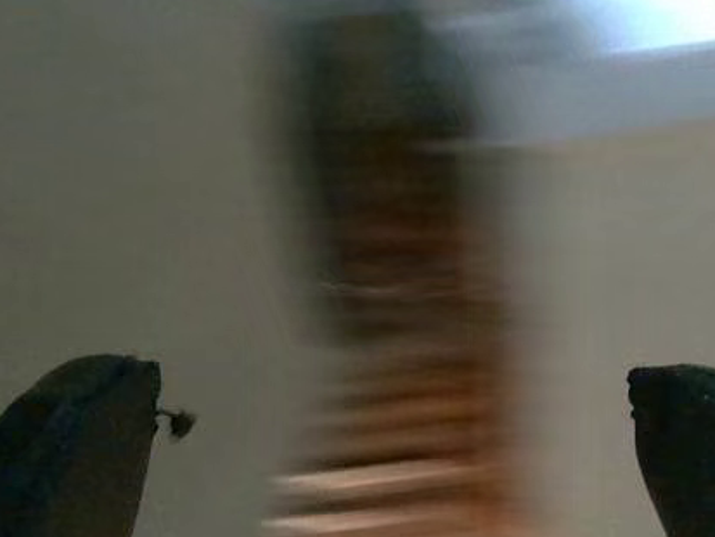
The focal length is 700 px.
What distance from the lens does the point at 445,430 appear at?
743mm

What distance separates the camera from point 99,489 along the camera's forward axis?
0.078 meters

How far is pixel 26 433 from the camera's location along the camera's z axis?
7.0cm

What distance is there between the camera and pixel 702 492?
0.081 m

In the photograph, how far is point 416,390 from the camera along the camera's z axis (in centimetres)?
73.3

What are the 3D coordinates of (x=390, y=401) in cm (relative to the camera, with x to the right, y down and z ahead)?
(3.6, 14.3, 74.7)

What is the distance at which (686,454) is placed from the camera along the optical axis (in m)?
0.085

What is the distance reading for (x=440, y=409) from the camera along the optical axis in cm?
73.3

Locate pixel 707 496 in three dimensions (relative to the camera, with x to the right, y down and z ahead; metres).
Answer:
(0.041, 0.026, 0.080)

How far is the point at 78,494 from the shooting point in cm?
7.1

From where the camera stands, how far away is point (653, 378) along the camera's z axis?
9.5 cm
